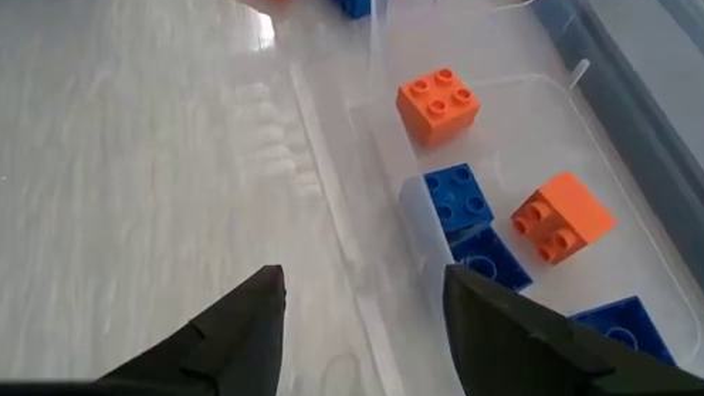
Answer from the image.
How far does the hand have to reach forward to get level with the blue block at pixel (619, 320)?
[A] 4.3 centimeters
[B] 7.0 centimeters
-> B
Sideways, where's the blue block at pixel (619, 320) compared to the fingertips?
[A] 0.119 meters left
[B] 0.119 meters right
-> B
